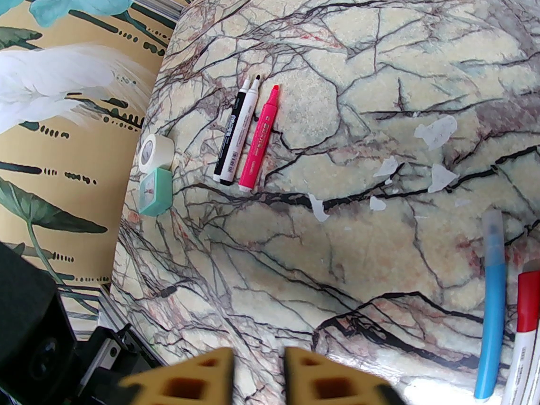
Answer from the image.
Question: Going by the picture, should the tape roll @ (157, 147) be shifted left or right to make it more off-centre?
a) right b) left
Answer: b

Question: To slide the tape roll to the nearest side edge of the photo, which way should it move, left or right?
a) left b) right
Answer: a

